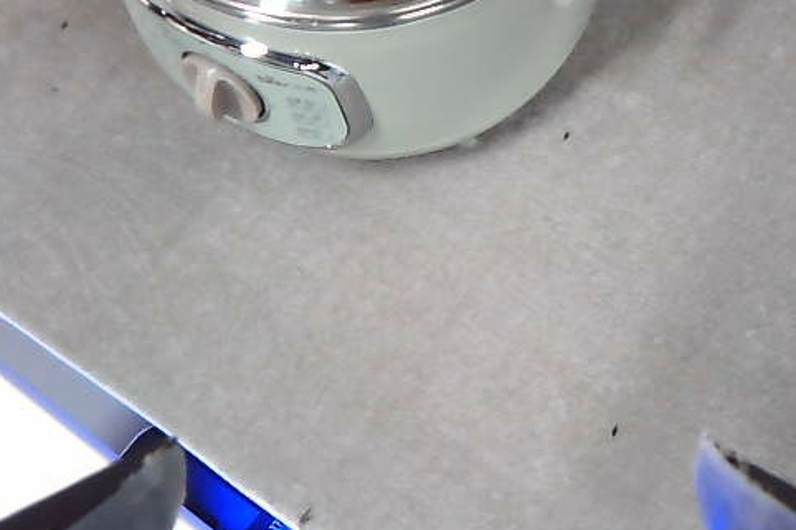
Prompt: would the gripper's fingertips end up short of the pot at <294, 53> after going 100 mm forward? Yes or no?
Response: Yes

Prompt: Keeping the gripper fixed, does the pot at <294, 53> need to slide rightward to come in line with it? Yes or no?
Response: Yes

